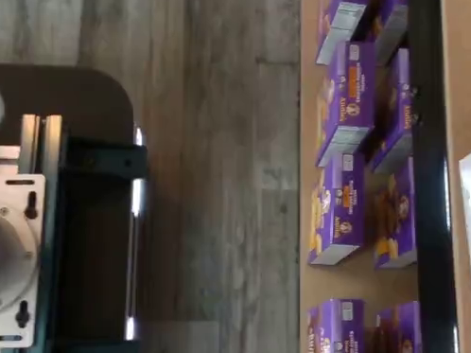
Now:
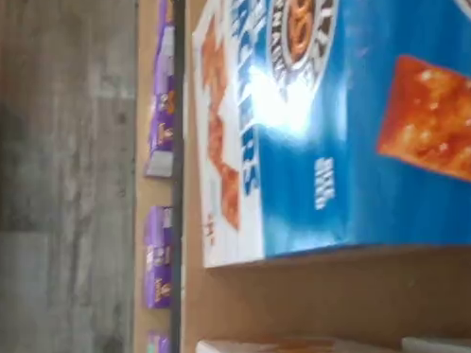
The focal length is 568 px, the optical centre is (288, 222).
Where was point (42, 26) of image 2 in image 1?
[213, 128]
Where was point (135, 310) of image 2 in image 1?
out of view
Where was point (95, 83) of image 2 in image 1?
[260, 177]
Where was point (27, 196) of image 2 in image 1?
[200, 286]
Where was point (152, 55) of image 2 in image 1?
[314, 150]
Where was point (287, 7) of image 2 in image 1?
out of view
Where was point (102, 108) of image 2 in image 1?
[266, 200]
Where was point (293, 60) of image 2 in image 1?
out of view
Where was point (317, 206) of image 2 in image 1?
out of view
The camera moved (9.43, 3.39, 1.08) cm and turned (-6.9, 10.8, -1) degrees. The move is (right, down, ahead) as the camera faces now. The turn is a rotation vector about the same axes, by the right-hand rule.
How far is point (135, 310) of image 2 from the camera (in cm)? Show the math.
Match in image 1: out of view, so can't triangulate
Estimated depth ≈ 95.8 cm
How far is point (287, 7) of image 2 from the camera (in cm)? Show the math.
Match in image 1: out of view, so can't triangulate
Estimated depth ≈ 18.0 cm
